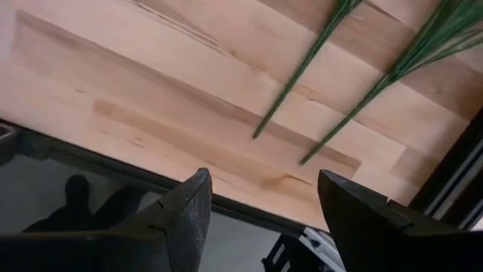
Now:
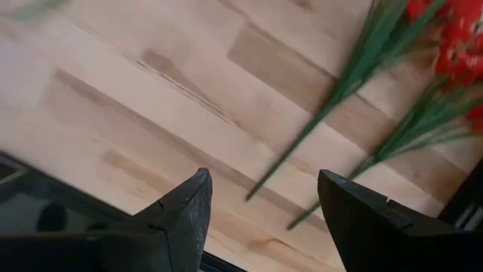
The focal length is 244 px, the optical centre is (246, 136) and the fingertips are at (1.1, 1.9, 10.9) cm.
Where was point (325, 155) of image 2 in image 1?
[334, 80]
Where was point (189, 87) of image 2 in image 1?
[172, 16]
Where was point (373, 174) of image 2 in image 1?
[389, 96]
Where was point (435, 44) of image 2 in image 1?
out of view
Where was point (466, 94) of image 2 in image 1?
out of view
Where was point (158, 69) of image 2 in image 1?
out of view
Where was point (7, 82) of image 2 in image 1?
out of view
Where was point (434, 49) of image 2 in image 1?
out of view
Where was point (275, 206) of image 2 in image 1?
[285, 142]
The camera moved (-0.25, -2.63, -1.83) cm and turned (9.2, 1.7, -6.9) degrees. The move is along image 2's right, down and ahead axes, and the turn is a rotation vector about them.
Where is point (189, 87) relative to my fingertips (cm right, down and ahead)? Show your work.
Same point in image 1: (172, 16)
Lens distortion: small
Without the rotation = (172, 16) rotated by (-9.2, -1.7, 6.9) degrees = (181, 53)
Disparity in y = 53 − 87 = -34 px
Pixels from centre = 53 − 136 = -83 px
Depth = (focal length × move down − pixels from centre × move ahead) ÷ disparity = (244 × (-2.63) − (-83) × (-1.83)) ÷ (-34) = (-641.72 − 151.89) ÷ (-34) = -793.61 ÷ (-34) = 23.3 cm
Right of the camera = (x − centre x) × depth ÷ focal length = (189 − 246) × 23.3 ÷ 244 = -5.4 cm
Down from the camera = (y − centre y) × depth ÷ focal length = (87 − 136) × 23.3 ÷ 244 = -4.7 cm
Offset = (right, down, depth) − fingertips = (-5.4, -4.7, 23.3) − (1.1, 1.9, 10.9) = (-6.5, -6.6, 12.4) cm
Between the fingers? no
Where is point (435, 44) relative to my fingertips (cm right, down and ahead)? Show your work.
Same point in image 1: out of view, so can't triangulate
Estimated depth ≈ 23.3 cm
Right of the camera ≈ 18.2 cm
Down from the camera ≈ -8.9 cm
Offset = (right, down, depth) − fingertips = (18.2, -8.9, 23.3) − (1.1, 1.9, 10.9) = (17.1, -10.8, 12.4) cm
Between the fingers? no
